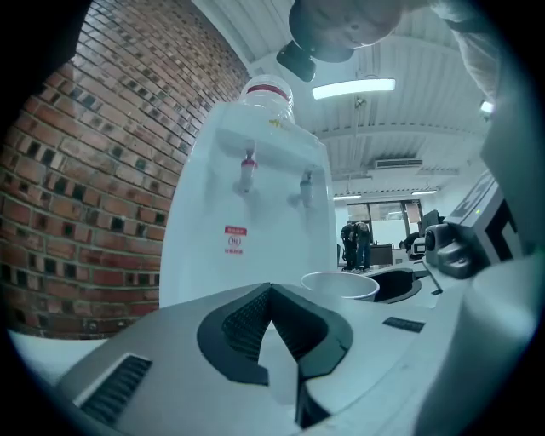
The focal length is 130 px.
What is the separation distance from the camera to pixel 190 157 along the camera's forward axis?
15.9 centimetres

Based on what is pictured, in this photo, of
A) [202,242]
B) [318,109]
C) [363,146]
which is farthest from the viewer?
[363,146]

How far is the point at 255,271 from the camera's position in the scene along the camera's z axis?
19.5 centimetres

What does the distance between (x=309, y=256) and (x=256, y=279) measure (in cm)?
11.5

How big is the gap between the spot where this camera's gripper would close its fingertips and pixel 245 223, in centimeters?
11.5

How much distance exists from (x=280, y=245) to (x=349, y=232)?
3.987 m

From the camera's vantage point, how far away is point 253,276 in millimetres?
192

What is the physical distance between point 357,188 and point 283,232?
16.963 ft

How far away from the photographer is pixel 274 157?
23.9 cm

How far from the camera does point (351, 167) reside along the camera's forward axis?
320.6 cm

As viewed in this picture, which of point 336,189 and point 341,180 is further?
point 336,189

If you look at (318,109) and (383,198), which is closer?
(318,109)

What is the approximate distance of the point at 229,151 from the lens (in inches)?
8.48

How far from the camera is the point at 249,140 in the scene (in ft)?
0.682

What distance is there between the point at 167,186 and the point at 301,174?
0.529 m

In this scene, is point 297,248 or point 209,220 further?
point 297,248

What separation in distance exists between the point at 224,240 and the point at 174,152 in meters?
0.565

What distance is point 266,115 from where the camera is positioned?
9.35 inches

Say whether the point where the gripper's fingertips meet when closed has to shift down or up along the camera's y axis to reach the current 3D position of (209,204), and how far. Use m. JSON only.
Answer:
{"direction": "up", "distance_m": 0.069}

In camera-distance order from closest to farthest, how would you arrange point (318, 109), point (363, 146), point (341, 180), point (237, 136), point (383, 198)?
point (237, 136), point (318, 109), point (363, 146), point (341, 180), point (383, 198)

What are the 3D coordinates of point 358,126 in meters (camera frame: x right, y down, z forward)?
(1.715, -1.760, 1.970)

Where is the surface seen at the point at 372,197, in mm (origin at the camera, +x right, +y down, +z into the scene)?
(3999, -675, 4372)

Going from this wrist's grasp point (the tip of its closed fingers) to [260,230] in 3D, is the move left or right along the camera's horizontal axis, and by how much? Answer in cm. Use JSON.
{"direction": "left", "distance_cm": 2.9}

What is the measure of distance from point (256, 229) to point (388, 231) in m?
5.878

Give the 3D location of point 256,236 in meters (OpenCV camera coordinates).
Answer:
(-0.026, 0.035, 0.209)

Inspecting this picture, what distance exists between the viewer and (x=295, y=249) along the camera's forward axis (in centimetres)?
23.6

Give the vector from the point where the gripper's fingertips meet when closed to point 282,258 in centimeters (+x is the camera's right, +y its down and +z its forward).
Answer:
(0.9, 2.4, 11.2)
